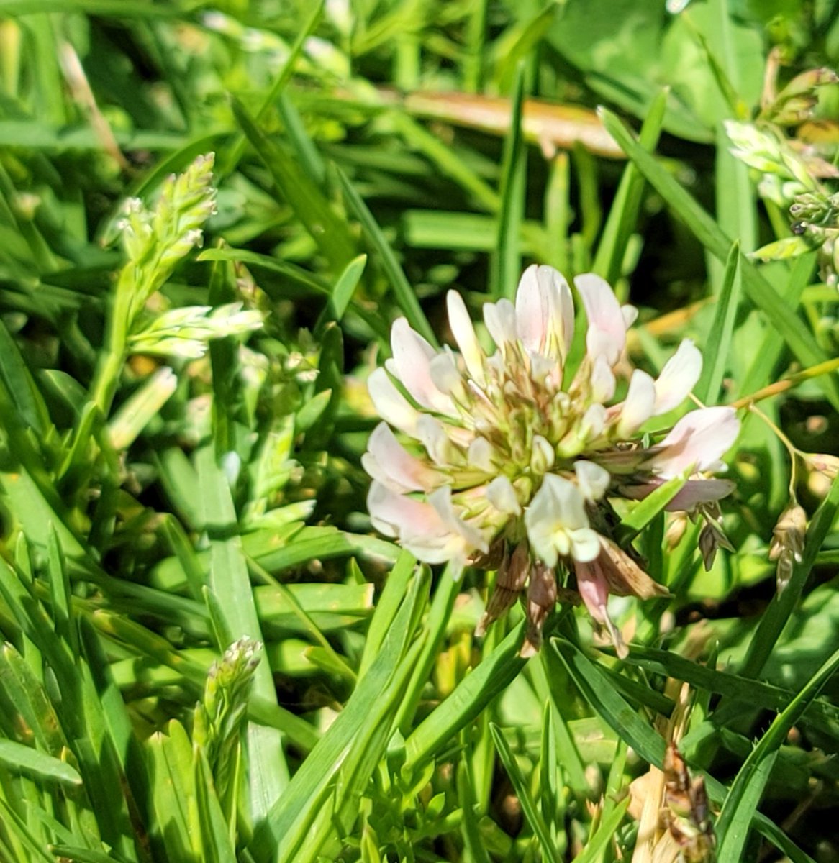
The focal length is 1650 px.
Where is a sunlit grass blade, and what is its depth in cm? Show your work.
Position in the image: (510, 200)
Endpoints: (503, 295), (522, 62)
Span in pixels = sqrt((522 - 503)^2 + (295 - 62)^2) = 234 px
Actual span ≈ 1.6 cm
Depth = focal length * actual span / span in pixels = 1650 * 1.6 / 234 = 11.3 cm
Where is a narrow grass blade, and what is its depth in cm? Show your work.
Position in the image: (240, 626)
Endpoints: (206, 447), (268, 810)
Span in pixels = sqrt((268 - 206)^2 + (810 - 447)^2) = 368 px
Actual span ≈ 2.3 cm
Depth = focal length * actual span / span in pixels = 1650 * 2.3 / 368 = 10.3 cm
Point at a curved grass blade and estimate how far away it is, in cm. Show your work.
Position in the image: (388, 262)
Endpoints: (336, 165), (434, 346)
Span in pixels = sqrt((434 - 336)^2 + (346 - 165)^2) = 206 px
Actual span ≈ 1.4 cm
Depth = focal length * actual span / span in pixels = 1650 * 1.4 / 206 = 11.2 cm
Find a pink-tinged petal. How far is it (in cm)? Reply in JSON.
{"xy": [684, 493], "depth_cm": 8.6}
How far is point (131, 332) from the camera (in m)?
0.108
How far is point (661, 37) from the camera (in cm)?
13.2
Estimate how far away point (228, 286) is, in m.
0.109
